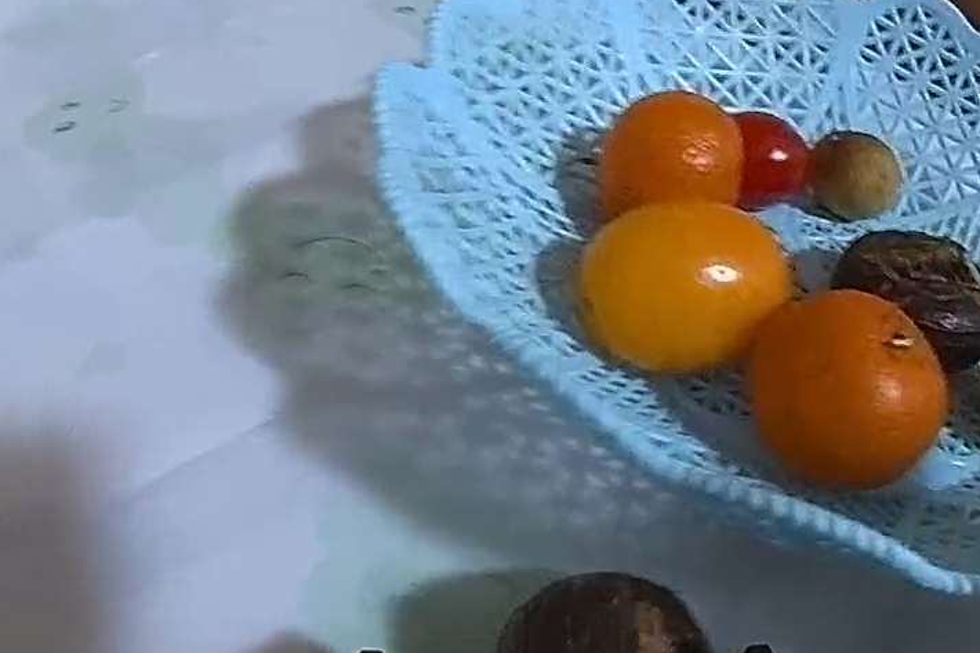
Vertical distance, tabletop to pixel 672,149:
34 mm
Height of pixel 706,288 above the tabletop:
30 mm
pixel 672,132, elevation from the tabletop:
36 mm
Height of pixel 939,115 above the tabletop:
26 mm
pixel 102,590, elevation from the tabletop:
0 mm
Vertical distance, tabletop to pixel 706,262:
33 mm
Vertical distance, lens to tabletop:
136 mm
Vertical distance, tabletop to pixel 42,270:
0 mm
